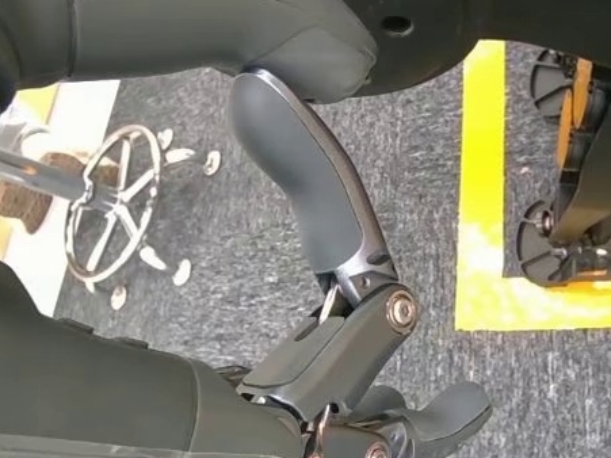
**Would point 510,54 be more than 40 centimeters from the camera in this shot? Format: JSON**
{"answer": true}

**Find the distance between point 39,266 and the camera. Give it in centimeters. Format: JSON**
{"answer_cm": 145.9}

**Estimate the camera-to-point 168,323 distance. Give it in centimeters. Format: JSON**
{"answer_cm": 119.1}

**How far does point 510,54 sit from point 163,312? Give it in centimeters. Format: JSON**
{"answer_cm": 81.9}

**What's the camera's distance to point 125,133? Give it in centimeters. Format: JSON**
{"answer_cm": 140.3}

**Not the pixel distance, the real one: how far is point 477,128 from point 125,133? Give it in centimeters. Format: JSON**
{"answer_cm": 89.0}

